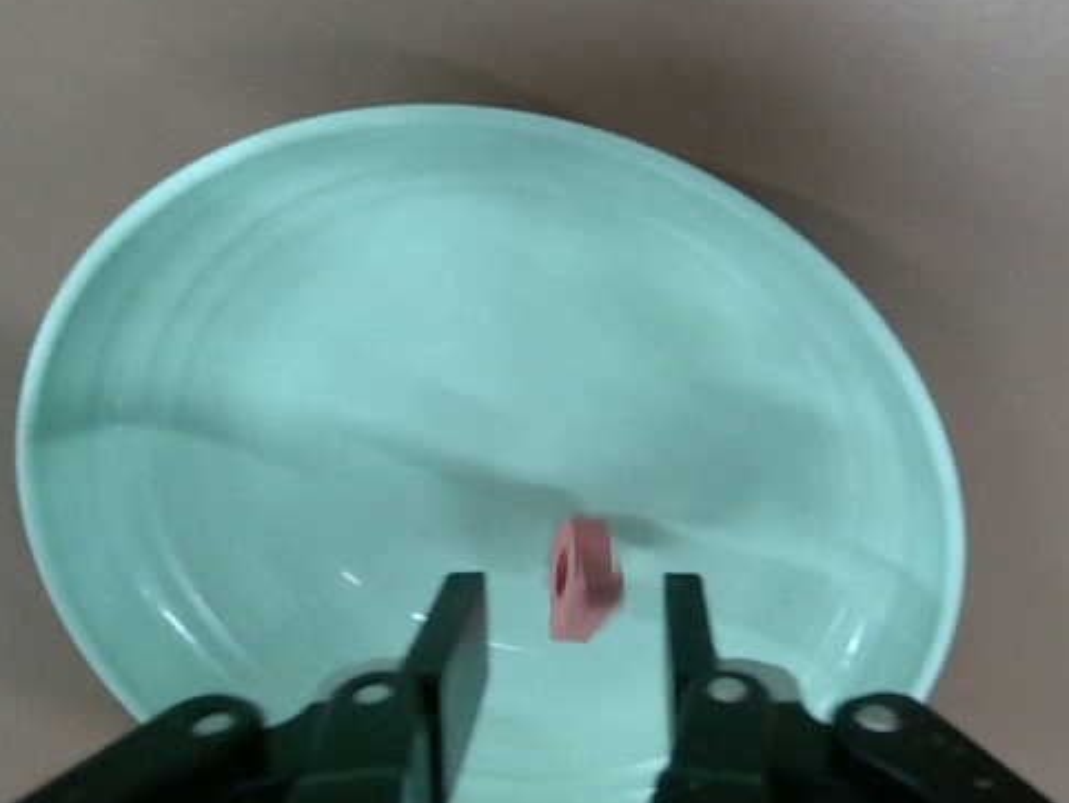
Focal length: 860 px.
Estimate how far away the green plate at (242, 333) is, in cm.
17.1
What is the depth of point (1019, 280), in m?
0.175
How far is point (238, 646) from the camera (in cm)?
21.1
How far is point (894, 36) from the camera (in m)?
0.158
